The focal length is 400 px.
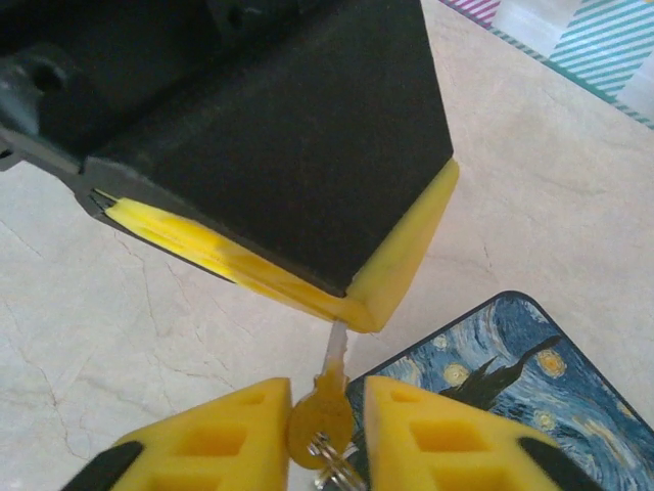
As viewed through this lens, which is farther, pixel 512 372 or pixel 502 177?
pixel 502 177

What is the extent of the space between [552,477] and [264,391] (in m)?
0.052

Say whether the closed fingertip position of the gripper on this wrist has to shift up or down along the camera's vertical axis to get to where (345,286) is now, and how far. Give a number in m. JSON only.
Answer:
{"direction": "up", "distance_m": 0.029}

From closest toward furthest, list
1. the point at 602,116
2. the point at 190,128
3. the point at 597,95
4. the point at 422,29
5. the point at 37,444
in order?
the point at 190,128 → the point at 422,29 → the point at 37,444 → the point at 602,116 → the point at 597,95

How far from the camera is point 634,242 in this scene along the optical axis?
32.4 centimetres

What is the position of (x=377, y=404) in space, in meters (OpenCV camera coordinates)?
(0.010, 0.029, 0.075)

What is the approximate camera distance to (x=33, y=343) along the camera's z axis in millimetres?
256

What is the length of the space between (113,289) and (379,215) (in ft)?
0.880

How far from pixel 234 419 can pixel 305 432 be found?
1.9cm

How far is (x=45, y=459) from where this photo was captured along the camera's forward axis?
222 millimetres

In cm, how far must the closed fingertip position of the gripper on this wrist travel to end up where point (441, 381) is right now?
10.7

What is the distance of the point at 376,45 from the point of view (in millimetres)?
61

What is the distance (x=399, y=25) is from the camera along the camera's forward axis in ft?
0.211

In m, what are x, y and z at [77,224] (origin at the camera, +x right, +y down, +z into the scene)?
(-0.188, -0.017, 0.305)

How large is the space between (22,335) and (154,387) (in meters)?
0.097

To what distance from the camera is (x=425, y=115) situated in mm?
68

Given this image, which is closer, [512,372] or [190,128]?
[190,128]

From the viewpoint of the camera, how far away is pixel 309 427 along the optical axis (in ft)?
0.274

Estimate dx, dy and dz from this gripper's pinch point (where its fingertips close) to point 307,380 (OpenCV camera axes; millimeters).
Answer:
(-11, 49, 160)

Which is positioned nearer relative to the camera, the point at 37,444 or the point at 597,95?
the point at 37,444

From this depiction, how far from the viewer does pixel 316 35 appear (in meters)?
0.055

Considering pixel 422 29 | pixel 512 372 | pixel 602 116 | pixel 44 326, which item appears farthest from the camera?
pixel 602 116

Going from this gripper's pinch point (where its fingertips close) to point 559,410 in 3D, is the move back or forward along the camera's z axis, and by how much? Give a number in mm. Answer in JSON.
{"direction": "forward", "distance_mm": 84}

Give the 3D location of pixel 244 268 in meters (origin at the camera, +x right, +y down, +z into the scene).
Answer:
(-0.012, 0.003, 0.064)

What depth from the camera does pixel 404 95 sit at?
6.5 cm

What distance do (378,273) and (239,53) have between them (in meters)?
0.037

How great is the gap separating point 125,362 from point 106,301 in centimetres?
4.8
